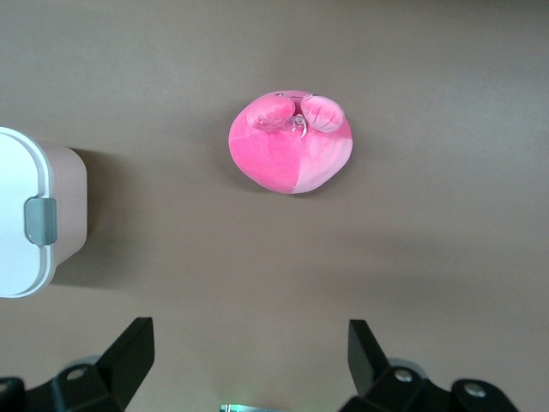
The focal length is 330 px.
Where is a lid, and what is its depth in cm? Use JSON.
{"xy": [27, 202], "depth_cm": 44.0}
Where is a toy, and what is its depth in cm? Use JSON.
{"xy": [290, 141], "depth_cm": 42.9}
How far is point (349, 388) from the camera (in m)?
0.666
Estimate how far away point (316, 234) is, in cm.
60.7
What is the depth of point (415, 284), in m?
0.622
